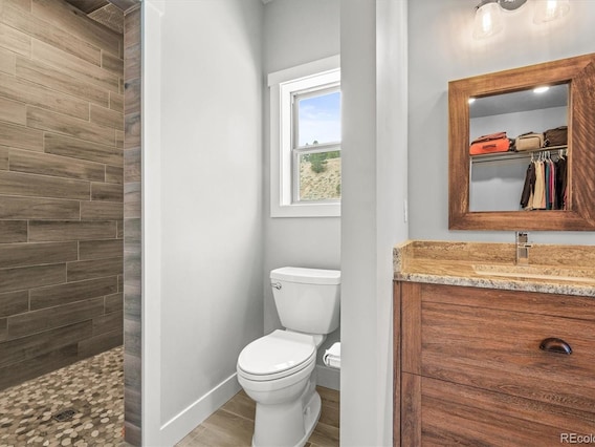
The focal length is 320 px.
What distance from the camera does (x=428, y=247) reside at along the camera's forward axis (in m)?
1.70

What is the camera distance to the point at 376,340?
1.04m

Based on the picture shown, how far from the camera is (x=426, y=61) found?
1711 millimetres

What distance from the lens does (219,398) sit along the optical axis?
1869 millimetres

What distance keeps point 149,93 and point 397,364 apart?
1.57 m

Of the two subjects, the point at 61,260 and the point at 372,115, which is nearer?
the point at 372,115

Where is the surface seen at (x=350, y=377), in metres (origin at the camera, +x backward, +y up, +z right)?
(-1.08, -0.52, 0.18)

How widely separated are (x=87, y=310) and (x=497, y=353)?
2.67m

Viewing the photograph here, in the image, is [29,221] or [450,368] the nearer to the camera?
[450,368]

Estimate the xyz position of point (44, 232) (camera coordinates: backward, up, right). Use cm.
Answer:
(-217, -6, -174)

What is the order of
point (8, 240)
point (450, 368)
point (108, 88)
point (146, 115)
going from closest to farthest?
point (450, 368)
point (146, 115)
point (8, 240)
point (108, 88)

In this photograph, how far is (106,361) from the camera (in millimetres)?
2424

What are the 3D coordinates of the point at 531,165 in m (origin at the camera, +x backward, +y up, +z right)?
(-1.52, 0.27, 1.10)

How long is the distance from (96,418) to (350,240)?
1741 mm

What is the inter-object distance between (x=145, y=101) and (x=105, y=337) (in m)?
2.06

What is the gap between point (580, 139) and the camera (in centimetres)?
141

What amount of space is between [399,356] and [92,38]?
2992 millimetres

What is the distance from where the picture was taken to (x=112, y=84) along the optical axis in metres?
2.58

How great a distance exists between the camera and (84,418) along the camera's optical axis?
1722 millimetres

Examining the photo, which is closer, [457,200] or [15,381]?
[457,200]

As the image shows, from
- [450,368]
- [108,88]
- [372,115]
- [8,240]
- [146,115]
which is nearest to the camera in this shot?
[372,115]

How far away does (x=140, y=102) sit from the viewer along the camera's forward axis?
1.41 m

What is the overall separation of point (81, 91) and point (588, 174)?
10.2 ft
